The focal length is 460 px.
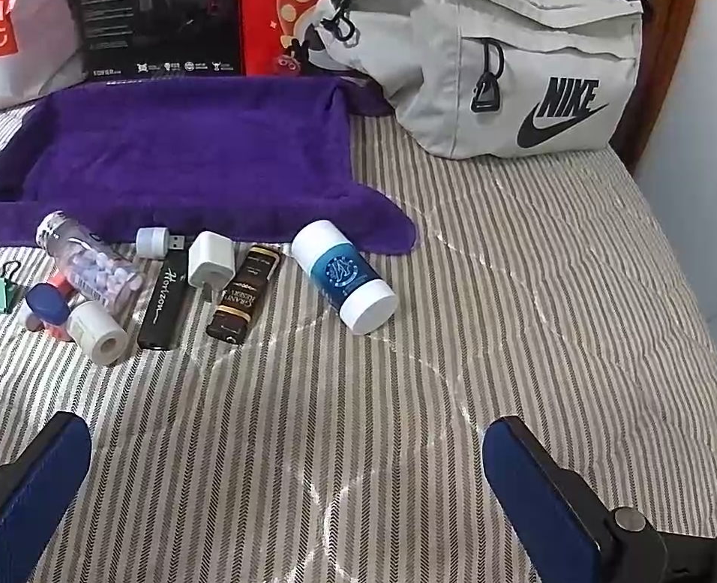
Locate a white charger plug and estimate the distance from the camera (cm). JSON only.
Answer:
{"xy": [213, 259], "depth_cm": 28.4}

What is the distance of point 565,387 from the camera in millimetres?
287

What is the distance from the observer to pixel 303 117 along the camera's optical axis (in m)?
0.440

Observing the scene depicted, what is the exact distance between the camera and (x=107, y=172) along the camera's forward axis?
1.202ft

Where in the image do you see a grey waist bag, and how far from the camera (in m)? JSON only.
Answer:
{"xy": [489, 59], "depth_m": 0.353}

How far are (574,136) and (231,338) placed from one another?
16.19 inches

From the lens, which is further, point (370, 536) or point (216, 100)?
point (216, 100)

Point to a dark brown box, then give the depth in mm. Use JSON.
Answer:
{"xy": [241, 299], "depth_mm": 289}

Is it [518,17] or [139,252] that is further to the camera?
[518,17]

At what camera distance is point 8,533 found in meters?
0.057

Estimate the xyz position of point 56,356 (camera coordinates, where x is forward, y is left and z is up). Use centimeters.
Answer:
(25.3, 19.5, -4.4)

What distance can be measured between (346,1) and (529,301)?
307mm

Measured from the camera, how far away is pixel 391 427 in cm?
25.6

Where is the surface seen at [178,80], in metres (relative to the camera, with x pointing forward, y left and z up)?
(0.422, 0.183, 0.223)

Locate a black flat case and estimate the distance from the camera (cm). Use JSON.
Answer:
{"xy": [163, 303], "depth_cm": 27.8}

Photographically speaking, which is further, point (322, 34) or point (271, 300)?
point (322, 34)

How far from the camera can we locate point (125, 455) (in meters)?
0.221

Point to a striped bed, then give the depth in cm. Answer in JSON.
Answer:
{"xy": [504, 299], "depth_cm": 32.8}

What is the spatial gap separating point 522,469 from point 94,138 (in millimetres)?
472

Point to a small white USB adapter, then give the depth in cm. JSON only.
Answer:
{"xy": [155, 243], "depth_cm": 30.0}

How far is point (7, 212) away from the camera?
0.936 ft

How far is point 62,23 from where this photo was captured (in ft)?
1.330

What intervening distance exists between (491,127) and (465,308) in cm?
18.6
